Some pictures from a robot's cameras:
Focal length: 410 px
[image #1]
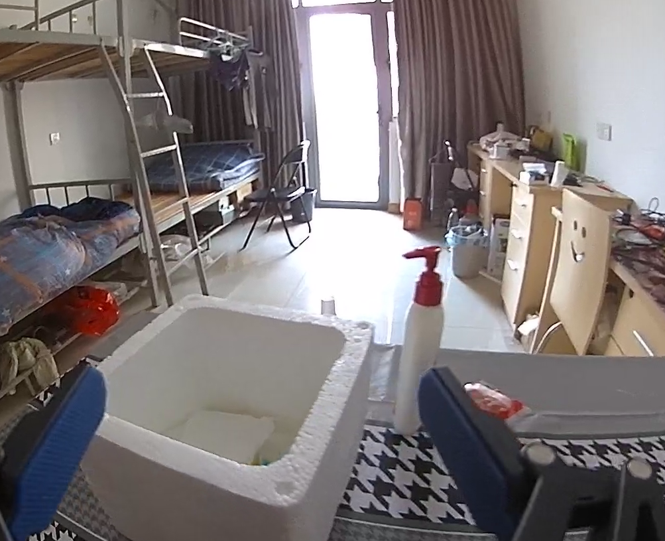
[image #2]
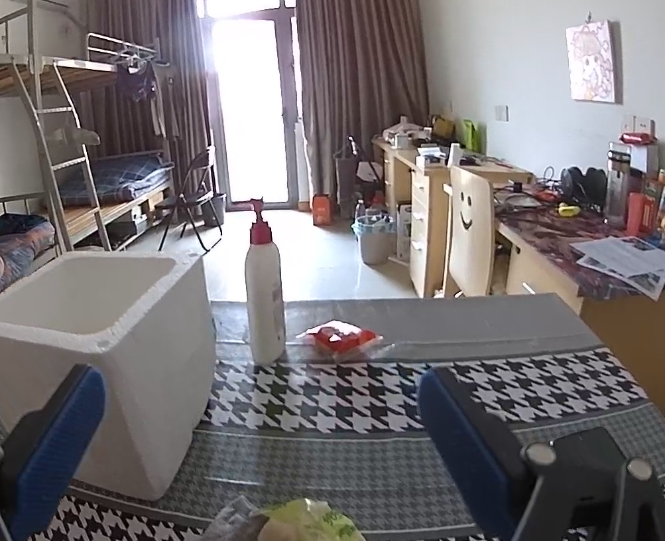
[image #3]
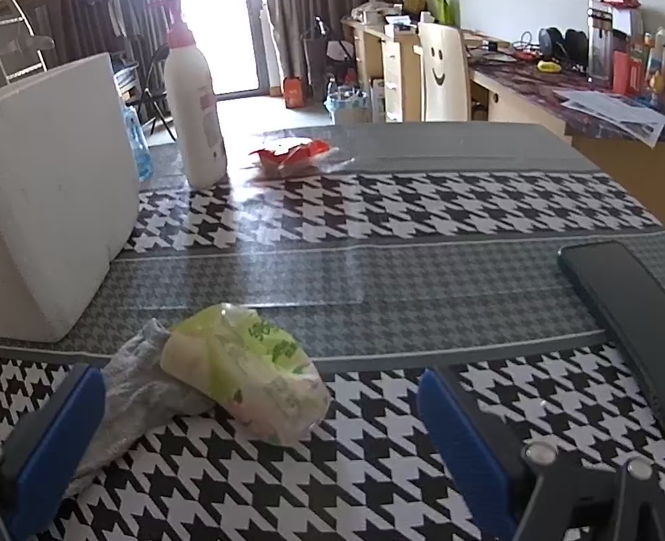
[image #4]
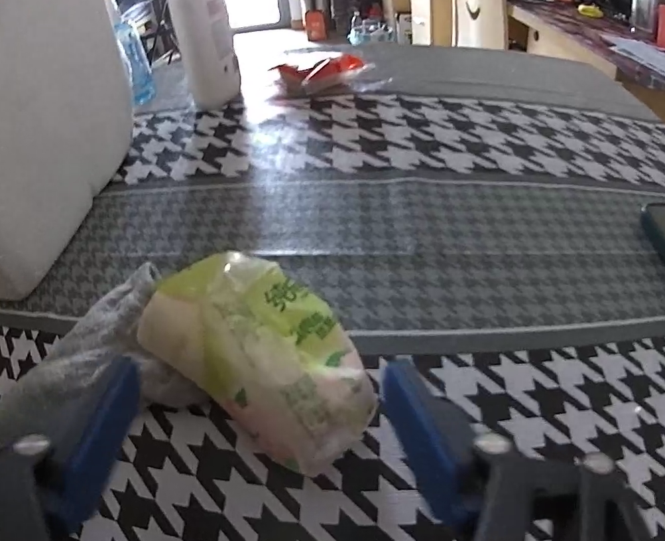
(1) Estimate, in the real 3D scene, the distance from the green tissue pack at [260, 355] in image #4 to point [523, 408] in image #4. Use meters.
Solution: Roughly 0.10 m
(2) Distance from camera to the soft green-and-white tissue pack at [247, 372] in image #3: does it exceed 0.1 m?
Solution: Yes
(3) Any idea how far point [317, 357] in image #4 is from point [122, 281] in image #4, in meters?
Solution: Roughly 0.12 m
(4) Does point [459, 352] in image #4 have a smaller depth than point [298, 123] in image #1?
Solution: Yes
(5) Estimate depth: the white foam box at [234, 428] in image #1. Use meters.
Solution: Roughly 0.34 m
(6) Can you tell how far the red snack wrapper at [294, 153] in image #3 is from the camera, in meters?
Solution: Roughly 0.40 m
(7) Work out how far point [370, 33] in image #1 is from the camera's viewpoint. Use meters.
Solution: Roughly 3.40 m
